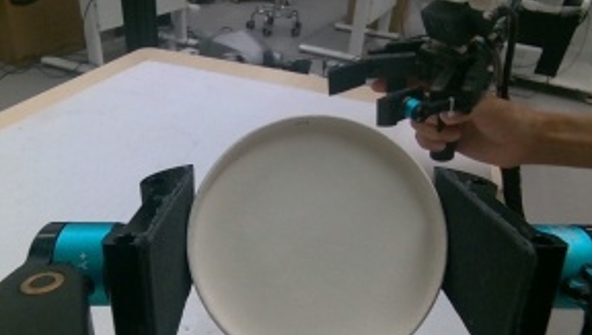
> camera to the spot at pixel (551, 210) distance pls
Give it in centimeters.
Depth: 160.9 cm.
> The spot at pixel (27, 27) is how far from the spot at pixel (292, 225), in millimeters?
Best guess: 2570 mm.
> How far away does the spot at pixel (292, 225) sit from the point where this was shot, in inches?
Around 3.3 in.
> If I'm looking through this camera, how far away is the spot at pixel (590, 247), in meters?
0.078 m or so.
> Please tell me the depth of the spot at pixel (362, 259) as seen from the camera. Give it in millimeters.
The camera is 83 mm from the spot at pixel (362, 259).
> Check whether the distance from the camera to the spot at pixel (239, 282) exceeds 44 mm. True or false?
True
